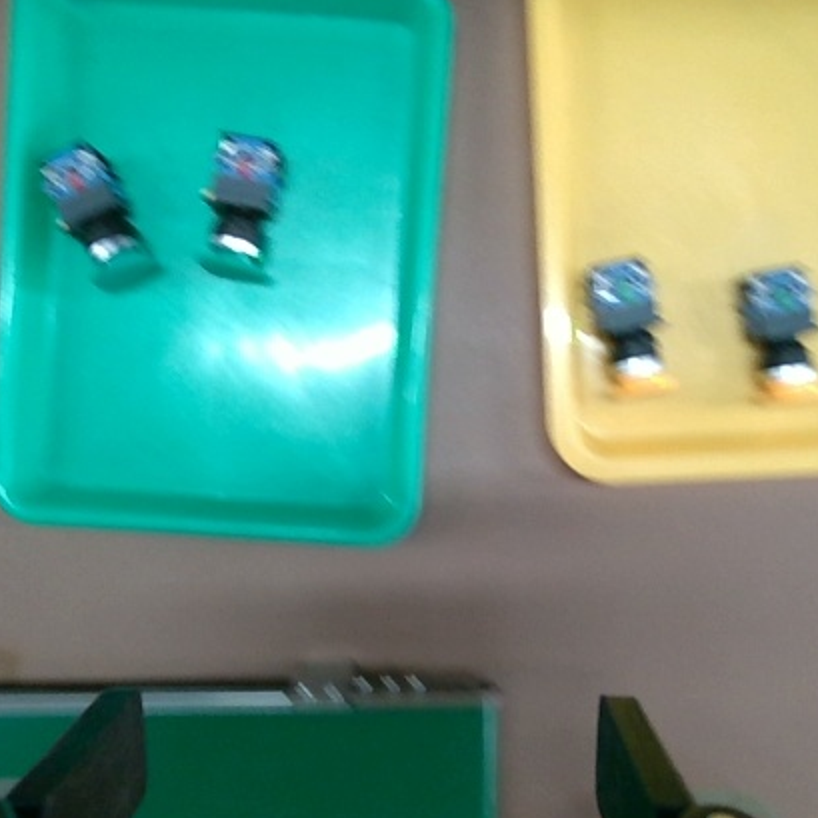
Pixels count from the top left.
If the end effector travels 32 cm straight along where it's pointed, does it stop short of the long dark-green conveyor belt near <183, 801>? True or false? False.
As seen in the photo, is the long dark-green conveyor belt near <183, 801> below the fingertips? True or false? True.
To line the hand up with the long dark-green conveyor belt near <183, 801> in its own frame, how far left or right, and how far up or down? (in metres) The gripper should go 0.119 m to the left and 0.166 m down.
